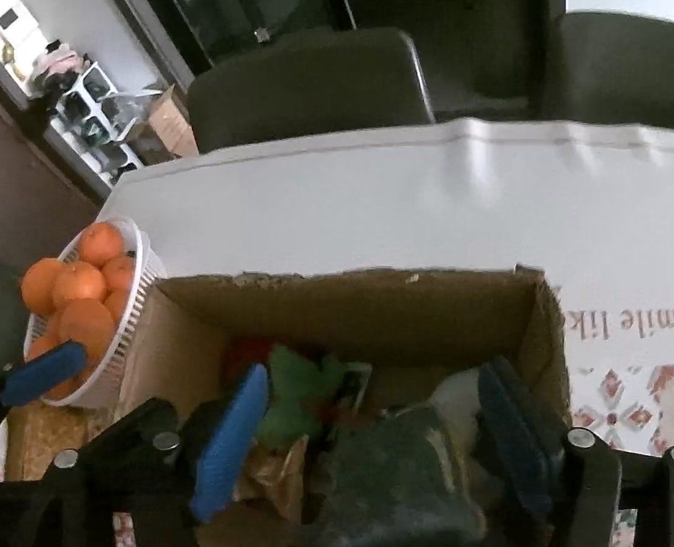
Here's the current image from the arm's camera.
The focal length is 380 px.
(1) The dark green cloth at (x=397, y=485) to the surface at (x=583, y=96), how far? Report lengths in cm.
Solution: They're about 47.8 centimetres apart.
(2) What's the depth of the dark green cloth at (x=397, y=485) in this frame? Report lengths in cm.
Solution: Around 14.4 centimetres.
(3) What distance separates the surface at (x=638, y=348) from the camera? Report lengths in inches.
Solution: 9.2 inches from the camera.
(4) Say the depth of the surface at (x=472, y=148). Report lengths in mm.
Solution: 393 millimetres, roughly.
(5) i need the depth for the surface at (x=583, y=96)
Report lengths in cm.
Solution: Maybe 36.4 centimetres.
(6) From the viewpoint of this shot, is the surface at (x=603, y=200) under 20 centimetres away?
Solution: no
